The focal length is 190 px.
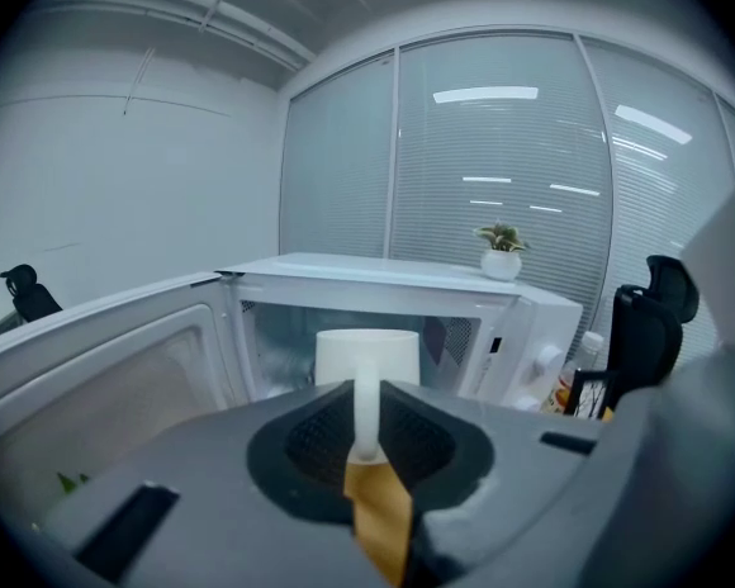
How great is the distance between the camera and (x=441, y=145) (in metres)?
0.78

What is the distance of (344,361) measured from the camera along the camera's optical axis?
12.9cm

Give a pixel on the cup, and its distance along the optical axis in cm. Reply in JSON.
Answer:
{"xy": [366, 359], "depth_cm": 12.7}

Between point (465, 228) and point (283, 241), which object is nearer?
point (465, 228)

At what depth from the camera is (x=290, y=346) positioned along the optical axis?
1.298 ft

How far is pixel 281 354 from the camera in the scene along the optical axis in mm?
357

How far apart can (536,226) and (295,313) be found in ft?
3.25

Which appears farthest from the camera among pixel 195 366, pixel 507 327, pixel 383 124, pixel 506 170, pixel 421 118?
pixel 383 124

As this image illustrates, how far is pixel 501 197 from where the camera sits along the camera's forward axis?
699 millimetres

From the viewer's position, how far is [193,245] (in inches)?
45.64

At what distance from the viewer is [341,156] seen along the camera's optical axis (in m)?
1.13

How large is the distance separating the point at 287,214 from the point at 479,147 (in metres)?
1.50

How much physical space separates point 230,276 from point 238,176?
1779mm

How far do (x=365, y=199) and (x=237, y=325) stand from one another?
1.09 metres

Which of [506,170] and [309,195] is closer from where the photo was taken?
[506,170]

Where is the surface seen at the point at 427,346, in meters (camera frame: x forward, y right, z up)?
(0.367, 0.120, -0.106)

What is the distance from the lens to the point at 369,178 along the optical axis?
1049 mm

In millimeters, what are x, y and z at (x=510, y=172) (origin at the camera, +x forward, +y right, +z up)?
(650, 643, 540)
